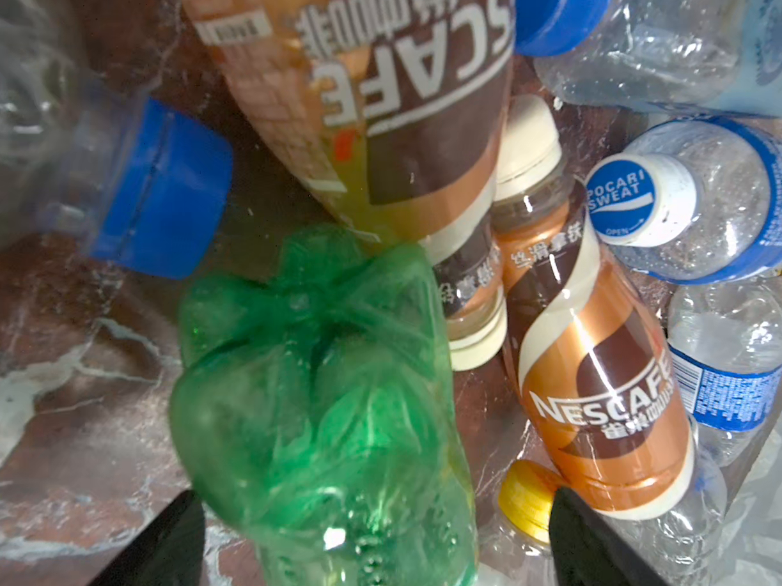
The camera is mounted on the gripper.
Q1. To widen the gap between the blue cap at (156, 232) and the green bottle at (310, 413), which way in the picture should the blue cap at (156, 232) be slid, right or left?
A1. left

Q2. From the camera's view, does putting your hand on the left side of the green bottle at (310, 413) and pushing move the green bottle at (310, 413) toward the blue cap at (156, 232)?
A2. no

